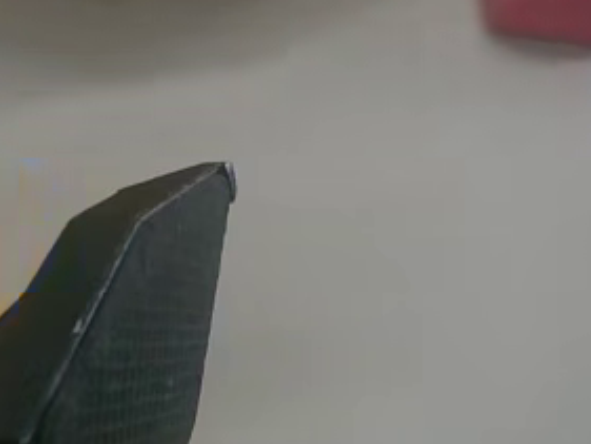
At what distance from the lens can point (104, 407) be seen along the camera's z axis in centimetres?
6.9

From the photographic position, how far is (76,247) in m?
0.078

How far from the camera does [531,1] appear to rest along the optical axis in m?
0.233

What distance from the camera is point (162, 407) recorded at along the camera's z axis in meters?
0.081

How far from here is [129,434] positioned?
0.073 metres

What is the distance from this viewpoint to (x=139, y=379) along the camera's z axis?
0.249 feet
